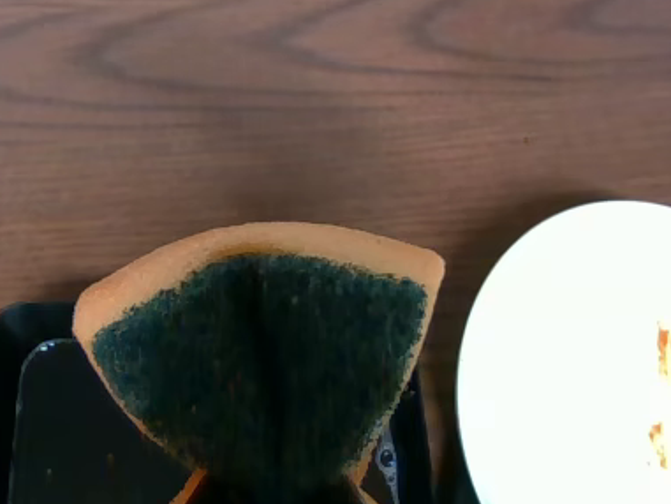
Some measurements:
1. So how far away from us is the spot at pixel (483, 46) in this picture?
about 36.8 cm
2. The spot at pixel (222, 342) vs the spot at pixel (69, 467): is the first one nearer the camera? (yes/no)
yes
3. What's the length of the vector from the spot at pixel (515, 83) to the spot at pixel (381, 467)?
about 23.8 cm
